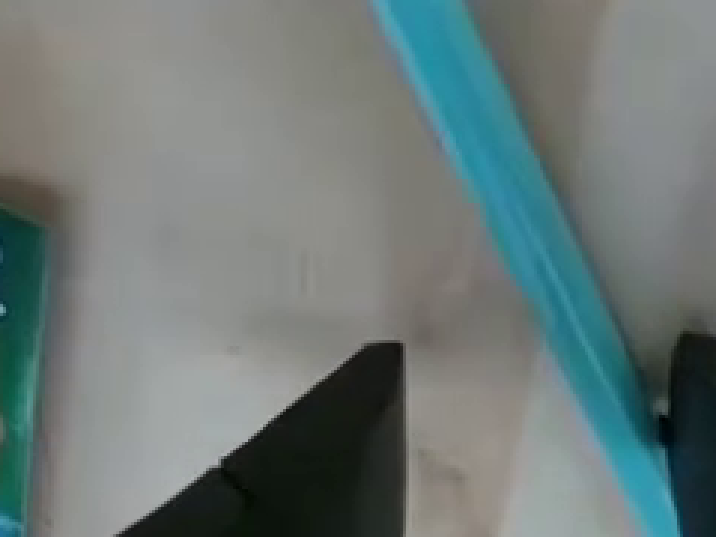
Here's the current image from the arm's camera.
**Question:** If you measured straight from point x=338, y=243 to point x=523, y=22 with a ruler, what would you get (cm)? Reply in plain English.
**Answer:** Just about 3.0 centimeters.

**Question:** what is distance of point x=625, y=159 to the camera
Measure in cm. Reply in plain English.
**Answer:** About 8.6 centimeters from the camera.

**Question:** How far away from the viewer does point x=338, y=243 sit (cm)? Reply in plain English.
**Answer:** The depth is 9.7 centimeters.

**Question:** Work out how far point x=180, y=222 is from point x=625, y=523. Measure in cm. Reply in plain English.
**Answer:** Best guess: 6.2 centimeters.

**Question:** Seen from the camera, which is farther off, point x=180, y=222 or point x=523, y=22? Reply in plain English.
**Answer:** Point x=180, y=222, I'd say.

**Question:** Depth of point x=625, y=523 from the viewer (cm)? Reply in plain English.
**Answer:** Its depth is about 11.4 centimeters.

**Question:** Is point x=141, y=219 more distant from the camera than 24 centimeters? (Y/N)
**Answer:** N

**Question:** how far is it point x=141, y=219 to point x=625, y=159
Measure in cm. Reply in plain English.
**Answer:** About 4.8 centimeters.

